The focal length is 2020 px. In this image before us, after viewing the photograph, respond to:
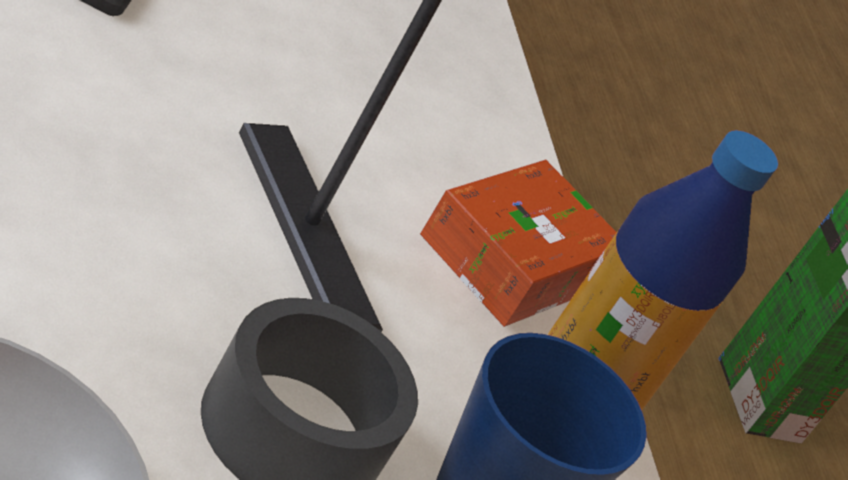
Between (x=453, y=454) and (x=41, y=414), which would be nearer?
(x=41, y=414)

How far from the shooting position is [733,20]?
3.394m

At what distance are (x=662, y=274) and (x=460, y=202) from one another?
6.89 inches

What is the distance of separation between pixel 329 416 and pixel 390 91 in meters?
0.175

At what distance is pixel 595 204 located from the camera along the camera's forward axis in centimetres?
283.0

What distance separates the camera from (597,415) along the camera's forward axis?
3.398ft

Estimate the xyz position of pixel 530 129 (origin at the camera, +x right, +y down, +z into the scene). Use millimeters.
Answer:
(69, -72, 1317)

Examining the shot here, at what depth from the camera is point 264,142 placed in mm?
1167

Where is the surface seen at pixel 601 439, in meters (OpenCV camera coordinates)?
(0.091, 0.102, 1.032)

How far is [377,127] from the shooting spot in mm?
1246

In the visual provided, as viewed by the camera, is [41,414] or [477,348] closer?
[41,414]

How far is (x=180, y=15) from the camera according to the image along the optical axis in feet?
4.073

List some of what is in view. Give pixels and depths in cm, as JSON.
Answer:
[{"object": "box", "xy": [518, 239], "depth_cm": 115.9}]

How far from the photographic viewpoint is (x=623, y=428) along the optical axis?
102.1 centimetres

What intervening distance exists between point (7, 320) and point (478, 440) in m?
0.239

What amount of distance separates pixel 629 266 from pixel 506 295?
132 millimetres

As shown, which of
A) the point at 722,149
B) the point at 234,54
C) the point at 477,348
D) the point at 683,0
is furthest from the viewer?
the point at 683,0

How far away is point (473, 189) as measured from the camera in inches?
46.27
